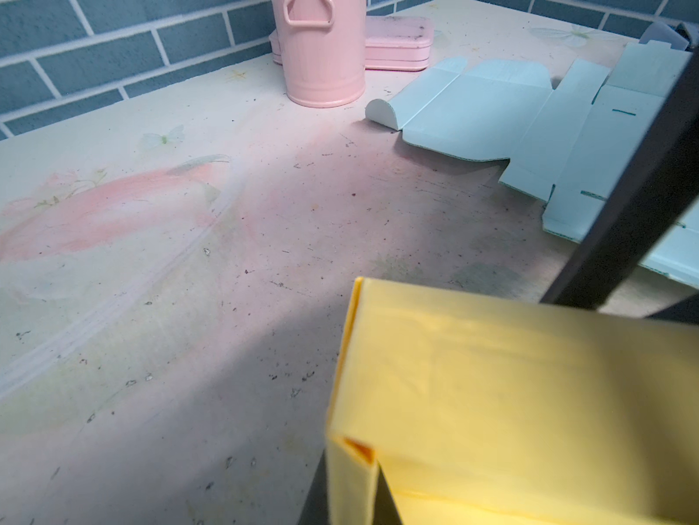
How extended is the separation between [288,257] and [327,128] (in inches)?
6.35

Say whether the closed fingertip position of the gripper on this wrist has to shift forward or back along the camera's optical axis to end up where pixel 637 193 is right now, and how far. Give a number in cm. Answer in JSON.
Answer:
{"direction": "back", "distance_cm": 2.9}

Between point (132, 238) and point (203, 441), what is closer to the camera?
point (203, 441)

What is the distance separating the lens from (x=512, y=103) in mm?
316

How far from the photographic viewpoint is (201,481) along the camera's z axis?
0.12 metres

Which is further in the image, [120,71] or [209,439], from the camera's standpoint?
[120,71]

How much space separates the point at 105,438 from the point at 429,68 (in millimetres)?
457

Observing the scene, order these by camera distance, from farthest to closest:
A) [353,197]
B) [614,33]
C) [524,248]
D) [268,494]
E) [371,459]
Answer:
1. [614,33]
2. [353,197]
3. [524,248]
4. [268,494]
5. [371,459]

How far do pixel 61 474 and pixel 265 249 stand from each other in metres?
0.15

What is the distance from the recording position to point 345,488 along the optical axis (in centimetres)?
7.0

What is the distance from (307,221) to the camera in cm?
22.6

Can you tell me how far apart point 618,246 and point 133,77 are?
0.50 m

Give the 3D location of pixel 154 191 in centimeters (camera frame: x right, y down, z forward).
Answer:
(-16.6, -5.5, 25.4)

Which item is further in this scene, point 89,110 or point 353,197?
point 89,110

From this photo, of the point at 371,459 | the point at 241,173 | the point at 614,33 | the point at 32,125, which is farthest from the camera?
the point at 614,33

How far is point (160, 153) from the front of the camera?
0.955ft

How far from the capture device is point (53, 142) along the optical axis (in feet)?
1.02

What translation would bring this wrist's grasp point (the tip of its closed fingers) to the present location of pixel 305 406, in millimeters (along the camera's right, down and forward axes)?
(-20, 9, 53)

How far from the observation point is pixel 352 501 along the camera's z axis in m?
0.07

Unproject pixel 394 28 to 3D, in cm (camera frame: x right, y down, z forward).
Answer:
(5.5, -26.7, 38.6)

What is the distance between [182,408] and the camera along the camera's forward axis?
0.471 feet

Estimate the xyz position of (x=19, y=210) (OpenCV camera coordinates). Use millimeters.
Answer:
(-276, -41, 247)

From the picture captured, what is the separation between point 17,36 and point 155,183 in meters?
0.23

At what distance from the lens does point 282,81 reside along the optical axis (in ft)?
1.25

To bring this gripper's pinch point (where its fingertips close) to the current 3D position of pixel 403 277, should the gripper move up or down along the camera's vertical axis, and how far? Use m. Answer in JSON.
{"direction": "up", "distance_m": 0.048}

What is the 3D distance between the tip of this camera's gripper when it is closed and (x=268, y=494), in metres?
0.06

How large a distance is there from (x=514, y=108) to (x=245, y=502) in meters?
0.37
